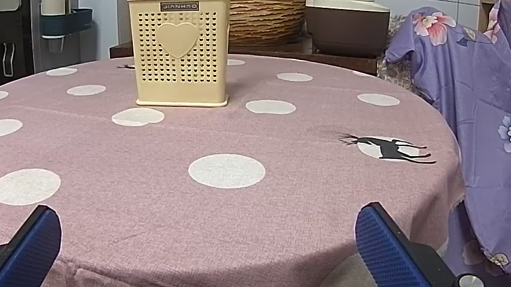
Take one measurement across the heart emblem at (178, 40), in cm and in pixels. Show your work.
Actual size ≈ 5.6 cm
Endpoints: (157, 40), (196, 40)
Size in the image = 196 − 157 = 39 px
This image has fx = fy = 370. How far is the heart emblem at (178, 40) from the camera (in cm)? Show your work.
Distance from the camera = focal length × actual size ÷ size in the image = 370 × 5.6 ÷ 39 = 53.1 cm
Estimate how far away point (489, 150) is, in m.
0.74
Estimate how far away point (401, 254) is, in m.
0.08
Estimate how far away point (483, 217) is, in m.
0.66
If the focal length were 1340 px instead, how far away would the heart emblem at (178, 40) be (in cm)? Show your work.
Distance from the camera = focal length × actual size ÷ size in the image = 1340 × 5.6 ÷ 39 = 192.4 cm
